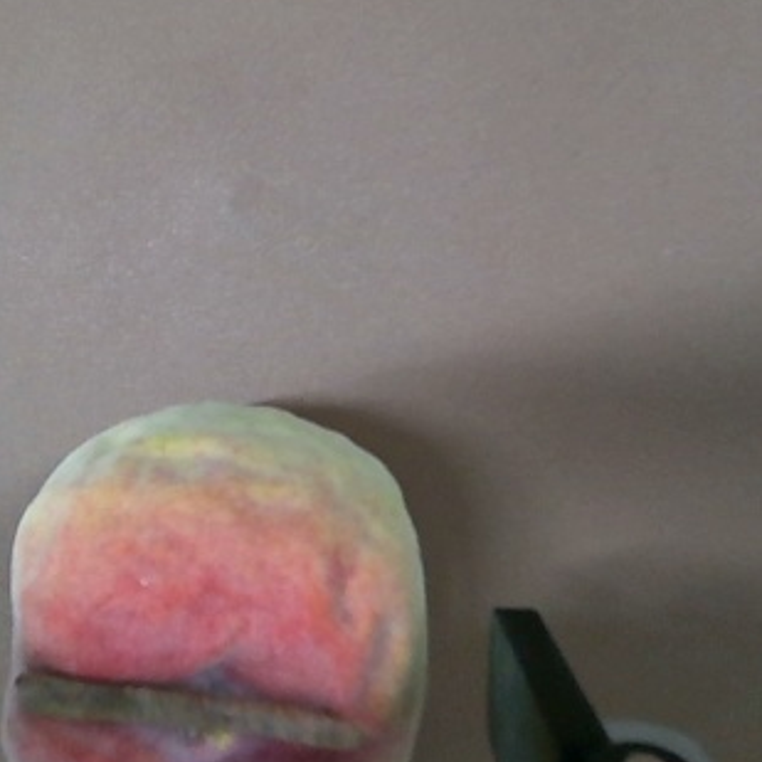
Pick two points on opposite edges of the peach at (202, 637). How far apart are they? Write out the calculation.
Physical size ≈ 6.3 cm
Opposite edges: (16, 637), (425, 637)
Apparent size = 425 - 16 = 409 px
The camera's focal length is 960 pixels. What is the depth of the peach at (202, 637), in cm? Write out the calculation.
Depth = focal length · physical size / apparent size = 960 · 6.3 / 409 = 14.8 cm
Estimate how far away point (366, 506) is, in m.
0.15
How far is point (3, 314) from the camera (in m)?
0.22
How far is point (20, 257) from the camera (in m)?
0.22
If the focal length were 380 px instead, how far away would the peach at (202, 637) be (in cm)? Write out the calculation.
Depth = focal length · physical size / apparent size = 380 · 6.3 / 409 = 5.9 cm
